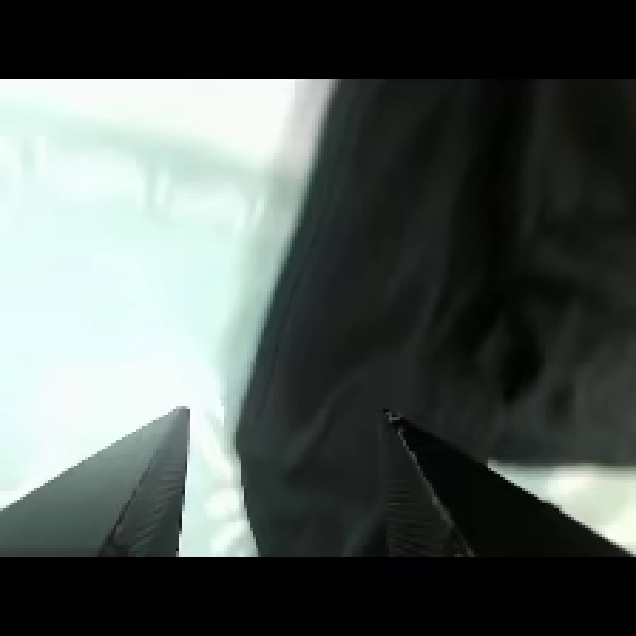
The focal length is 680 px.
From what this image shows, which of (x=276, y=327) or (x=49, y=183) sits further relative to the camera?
(x=276, y=327)

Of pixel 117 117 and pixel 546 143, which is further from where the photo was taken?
pixel 546 143

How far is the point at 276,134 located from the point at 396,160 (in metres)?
0.06

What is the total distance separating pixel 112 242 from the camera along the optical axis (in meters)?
0.21

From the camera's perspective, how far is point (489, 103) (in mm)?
270

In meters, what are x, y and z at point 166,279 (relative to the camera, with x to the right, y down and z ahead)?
(-0.043, -0.016, 0.226)

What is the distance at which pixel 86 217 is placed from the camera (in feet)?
0.66

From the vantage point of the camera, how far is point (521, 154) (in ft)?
0.97

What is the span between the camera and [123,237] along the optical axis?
0.21 meters

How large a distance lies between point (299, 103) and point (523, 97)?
0.11 metres

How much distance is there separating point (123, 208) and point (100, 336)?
0.04 m

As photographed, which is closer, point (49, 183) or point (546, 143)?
point (49, 183)

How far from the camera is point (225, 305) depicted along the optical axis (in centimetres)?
24.6

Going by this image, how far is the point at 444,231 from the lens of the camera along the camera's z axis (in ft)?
0.96

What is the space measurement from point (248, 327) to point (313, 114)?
0.08 meters

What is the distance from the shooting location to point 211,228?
0.23 m

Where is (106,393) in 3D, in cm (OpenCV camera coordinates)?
(-6.6, 2.2, 23.6)

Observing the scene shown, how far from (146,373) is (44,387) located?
3.5cm

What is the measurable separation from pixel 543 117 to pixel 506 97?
2.8 cm

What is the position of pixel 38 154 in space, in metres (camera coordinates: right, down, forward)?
(-0.070, -0.048, 0.186)

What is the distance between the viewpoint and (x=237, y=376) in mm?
267
